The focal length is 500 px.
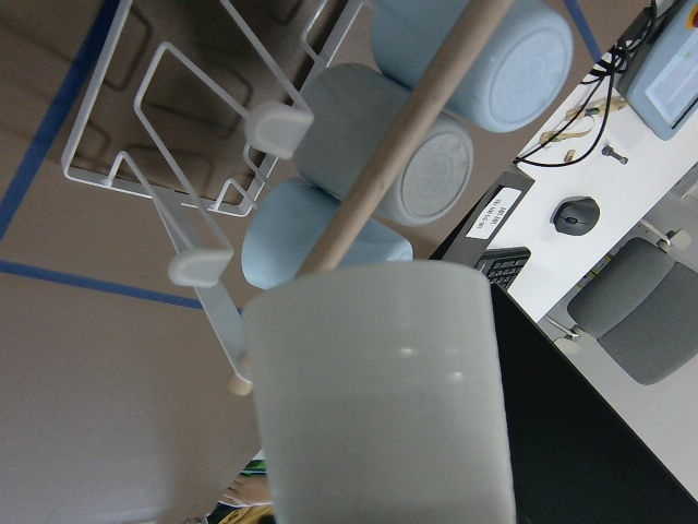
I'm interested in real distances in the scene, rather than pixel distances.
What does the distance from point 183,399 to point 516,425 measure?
376mm

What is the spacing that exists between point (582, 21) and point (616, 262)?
1.72 meters

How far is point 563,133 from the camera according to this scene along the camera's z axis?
736mm

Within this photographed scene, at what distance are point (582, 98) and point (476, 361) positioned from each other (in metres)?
0.70

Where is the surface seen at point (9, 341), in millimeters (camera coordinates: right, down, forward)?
(-256, 61, 377)

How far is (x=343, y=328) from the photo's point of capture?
0.368ft

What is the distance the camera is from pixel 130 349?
44.5cm

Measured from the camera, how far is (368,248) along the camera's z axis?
267 mm

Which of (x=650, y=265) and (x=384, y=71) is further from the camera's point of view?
(x=650, y=265)

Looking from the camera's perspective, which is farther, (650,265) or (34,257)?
(650,265)

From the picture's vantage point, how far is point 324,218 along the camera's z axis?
282 millimetres

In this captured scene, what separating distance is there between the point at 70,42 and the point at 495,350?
0.906ft

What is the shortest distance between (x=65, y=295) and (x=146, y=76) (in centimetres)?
18.1

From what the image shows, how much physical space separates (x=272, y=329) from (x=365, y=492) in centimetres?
4.3

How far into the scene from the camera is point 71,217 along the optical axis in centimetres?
33.9

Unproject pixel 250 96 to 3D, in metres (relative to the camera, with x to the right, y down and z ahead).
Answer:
(-0.068, -0.112, 0.346)

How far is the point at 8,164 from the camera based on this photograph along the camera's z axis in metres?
0.30

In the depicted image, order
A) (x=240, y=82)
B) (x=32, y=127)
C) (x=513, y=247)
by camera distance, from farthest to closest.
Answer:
(x=513, y=247) → (x=240, y=82) → (x=32, y=127)

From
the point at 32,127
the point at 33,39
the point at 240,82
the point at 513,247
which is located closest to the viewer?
the point at 33,39

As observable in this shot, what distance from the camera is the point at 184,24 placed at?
11.61 inches

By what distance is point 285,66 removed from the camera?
34.3 cm

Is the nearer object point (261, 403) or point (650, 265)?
point (261, 403)

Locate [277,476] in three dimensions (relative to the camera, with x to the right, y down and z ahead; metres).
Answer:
(-0.018, 0.053, 0.123)
